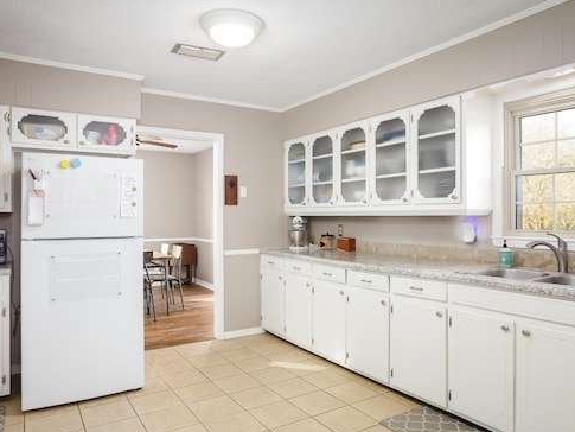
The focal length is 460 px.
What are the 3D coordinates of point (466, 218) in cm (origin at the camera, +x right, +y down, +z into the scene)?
(132, 2, 334)

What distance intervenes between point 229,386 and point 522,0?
3.15m

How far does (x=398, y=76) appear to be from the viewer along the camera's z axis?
357 centimetres

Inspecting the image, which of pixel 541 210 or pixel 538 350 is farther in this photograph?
pixel 541 210

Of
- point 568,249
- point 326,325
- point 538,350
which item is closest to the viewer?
point 538,350

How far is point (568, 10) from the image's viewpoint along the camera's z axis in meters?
2.49

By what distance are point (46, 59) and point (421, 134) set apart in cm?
288

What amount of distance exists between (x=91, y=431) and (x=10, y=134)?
2.21 meters

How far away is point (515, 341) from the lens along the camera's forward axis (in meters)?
2.37

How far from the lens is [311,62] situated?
11.8ft

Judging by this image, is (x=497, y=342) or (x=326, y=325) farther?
(x=326, y=325)

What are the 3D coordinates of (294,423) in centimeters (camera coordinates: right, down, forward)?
(5, 127, 278)

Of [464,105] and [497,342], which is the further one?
[464,105]

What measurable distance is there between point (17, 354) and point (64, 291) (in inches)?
44.1

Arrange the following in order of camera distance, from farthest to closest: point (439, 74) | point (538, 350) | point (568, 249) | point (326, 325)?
1. point (326, 325)
2. point (439, 74)
3. point (568, 249)
4. point (538, 350)

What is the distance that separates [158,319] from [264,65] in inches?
133

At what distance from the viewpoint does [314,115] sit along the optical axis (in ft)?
15.0

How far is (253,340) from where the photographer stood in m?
4.61

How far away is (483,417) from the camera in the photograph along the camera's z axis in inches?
100

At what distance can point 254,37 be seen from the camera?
304cm

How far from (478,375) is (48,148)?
3443 mm

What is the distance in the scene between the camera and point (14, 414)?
2.96m

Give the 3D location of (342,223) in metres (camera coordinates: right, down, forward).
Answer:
(0.56, 0.08, 4.67)
